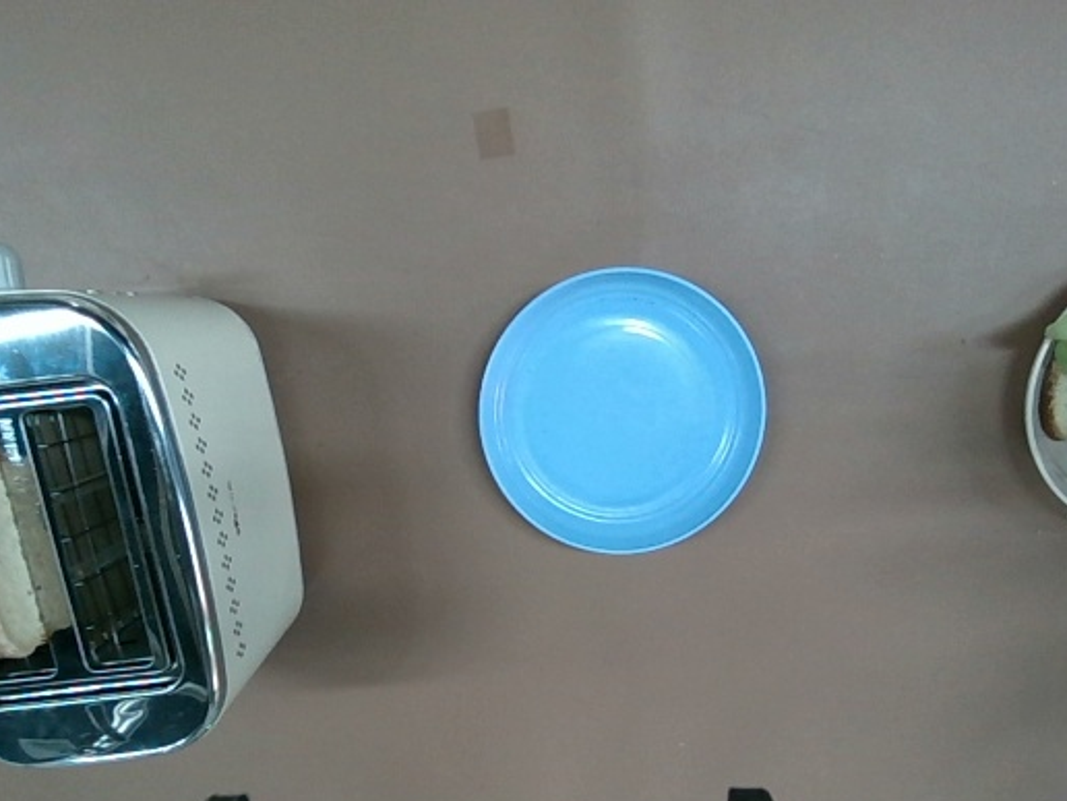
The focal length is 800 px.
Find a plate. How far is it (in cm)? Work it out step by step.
Position in the image: (625, 383)
Edge pixels: (520, 512), (723, 309)
Apparent size = √((723 - 520)² + (512 - 309)²) = 287 px
Actual size ≈ 19.8 cm
Distance = focal length · actual size / apparent size = 800 · 19.8 / 287 = 55.2 cm
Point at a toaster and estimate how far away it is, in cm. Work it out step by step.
Position in the image: (133, 402)
Edge pixels: (54, 293), (123, 758)
Apparent size = √((123 - 54)² + (758 - 293)²) = 470 px
Actual size ≈ 24.5 cm
Distance = focal length · actual size / apparent size = 800 · 24.5 / 470 = 41.7 cm
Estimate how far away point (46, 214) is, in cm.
53.5
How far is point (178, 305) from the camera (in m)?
0.471
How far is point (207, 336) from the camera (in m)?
0.469
